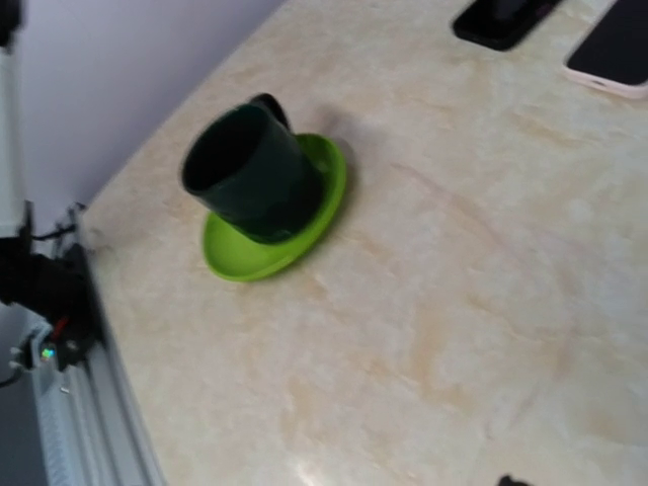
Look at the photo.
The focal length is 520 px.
How far away does the dark mug @ (246, 169) sit from the point where this was shot? 353 millimeters
Tell me the distance between the camera and the phone @ (609, 61). 322 millimeters
The dark mug @ (246, 169) — how wide is it in reality? 83 millimeters
